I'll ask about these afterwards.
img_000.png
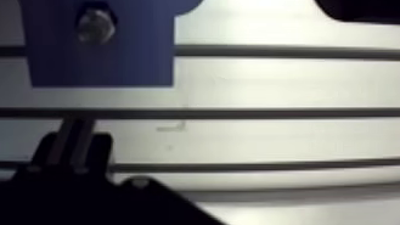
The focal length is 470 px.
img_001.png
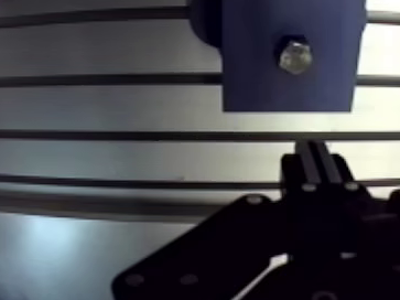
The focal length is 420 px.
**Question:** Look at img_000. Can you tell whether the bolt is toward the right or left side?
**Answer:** Left

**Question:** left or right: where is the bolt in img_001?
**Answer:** Right

